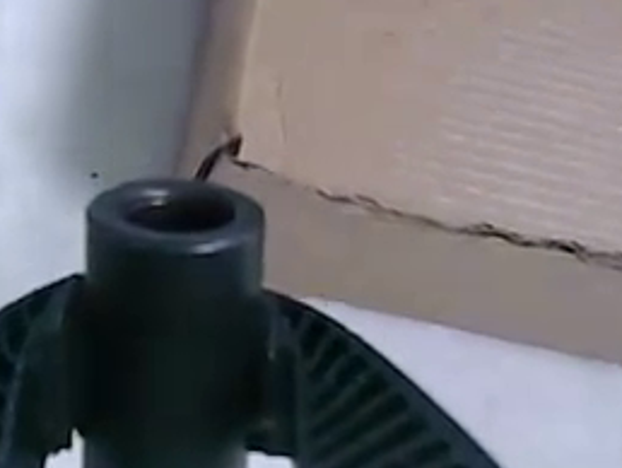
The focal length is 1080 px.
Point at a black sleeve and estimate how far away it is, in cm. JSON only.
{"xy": [172, 392], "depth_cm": 12.1}
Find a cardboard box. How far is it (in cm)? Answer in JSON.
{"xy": [577, 295], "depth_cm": 18.7}
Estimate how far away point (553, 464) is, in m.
0.204
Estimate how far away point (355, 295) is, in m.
0.203
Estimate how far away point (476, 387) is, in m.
0.208
